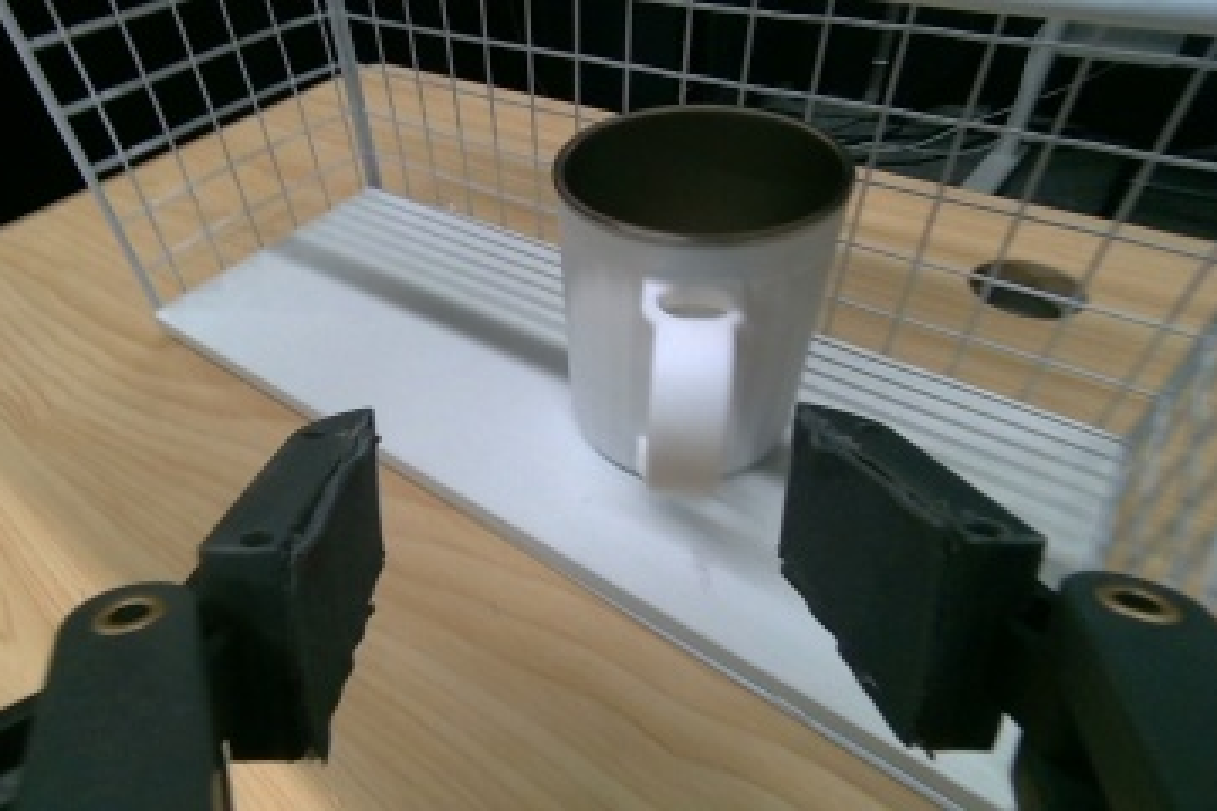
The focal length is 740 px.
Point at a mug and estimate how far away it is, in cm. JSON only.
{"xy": [704, 190], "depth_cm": 25.5}
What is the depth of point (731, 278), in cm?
19.0
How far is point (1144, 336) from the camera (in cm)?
31.9
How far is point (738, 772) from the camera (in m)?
0.205
